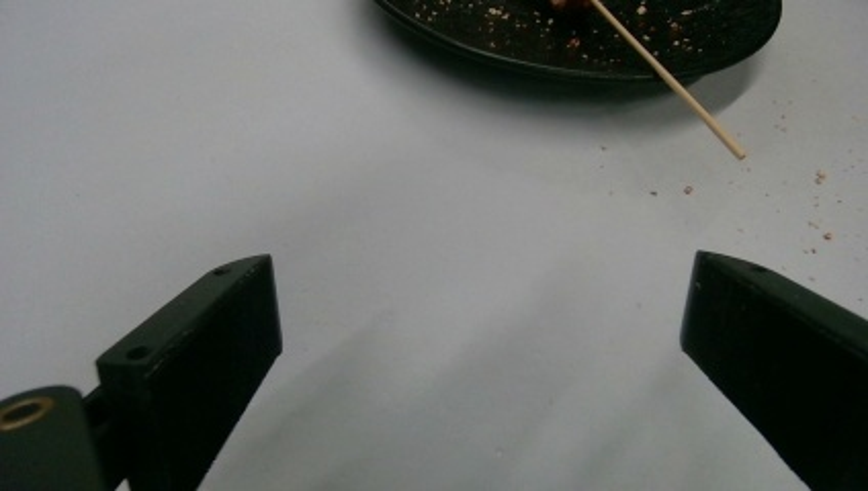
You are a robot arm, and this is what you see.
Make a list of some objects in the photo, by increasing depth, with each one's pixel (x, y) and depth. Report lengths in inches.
- wooden skewer: [627, 35], 7.3 in
- black plate: [690, 37], 7.7 in

